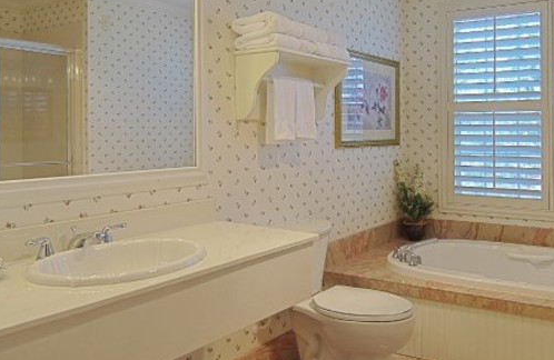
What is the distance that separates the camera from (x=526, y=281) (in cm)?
352

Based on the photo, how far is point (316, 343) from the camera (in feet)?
9.37

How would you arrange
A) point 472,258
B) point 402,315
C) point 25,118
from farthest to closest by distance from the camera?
point 472,258
point 402,315
point 25,118

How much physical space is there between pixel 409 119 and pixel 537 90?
0.96 metres

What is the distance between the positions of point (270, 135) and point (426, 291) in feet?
3.87

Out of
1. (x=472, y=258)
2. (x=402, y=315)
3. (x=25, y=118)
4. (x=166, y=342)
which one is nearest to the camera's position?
(x=166, y=342)

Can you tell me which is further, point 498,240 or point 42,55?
point 498,240

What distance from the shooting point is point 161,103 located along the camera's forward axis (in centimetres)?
240

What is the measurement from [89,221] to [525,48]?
2.98 m

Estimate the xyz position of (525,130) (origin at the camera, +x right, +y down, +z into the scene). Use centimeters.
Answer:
(169, -34, 369)

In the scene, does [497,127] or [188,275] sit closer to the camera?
[188,275]

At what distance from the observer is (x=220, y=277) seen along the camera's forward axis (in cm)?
178

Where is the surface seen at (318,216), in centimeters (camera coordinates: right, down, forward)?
(25, 21, 332)

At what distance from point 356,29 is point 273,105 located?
120 centimetres

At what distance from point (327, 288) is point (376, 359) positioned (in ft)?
2.43

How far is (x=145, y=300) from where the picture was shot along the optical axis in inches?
61.0

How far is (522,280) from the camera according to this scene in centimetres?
355

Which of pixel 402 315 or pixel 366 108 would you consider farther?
pixel 366 108

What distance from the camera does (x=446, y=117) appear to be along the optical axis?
4.04 m

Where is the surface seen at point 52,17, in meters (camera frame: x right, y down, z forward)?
(-0.77, -0.57, 2.06)

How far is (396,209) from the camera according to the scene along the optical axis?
13.7 feet

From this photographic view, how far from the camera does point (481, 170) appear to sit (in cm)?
390

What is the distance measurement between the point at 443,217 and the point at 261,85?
201 centimetres
